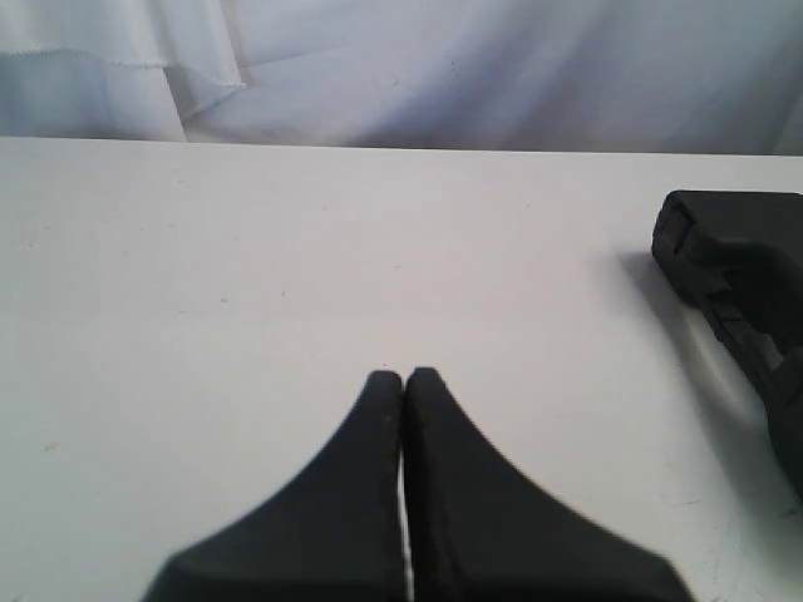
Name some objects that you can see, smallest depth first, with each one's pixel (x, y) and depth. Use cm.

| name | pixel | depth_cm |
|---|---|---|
| black plastic device | [737, 257] | 40.8 |
| white curtain | [675, 75] | 78.6 |

